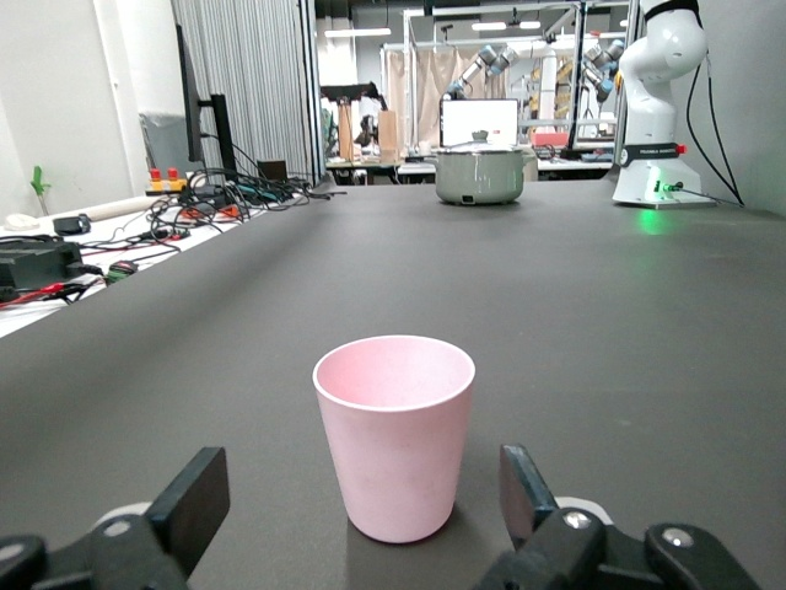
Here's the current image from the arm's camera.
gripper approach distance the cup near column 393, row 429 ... 31 millimeters.
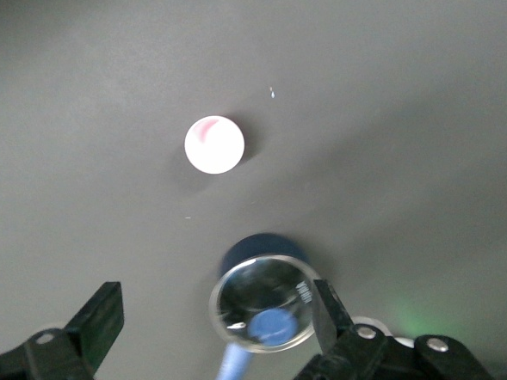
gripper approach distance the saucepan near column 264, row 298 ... 350 millimeters.
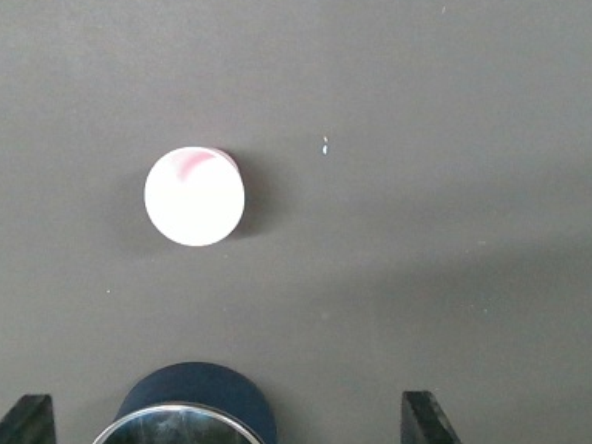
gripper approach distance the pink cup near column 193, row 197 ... 309 millimeters.
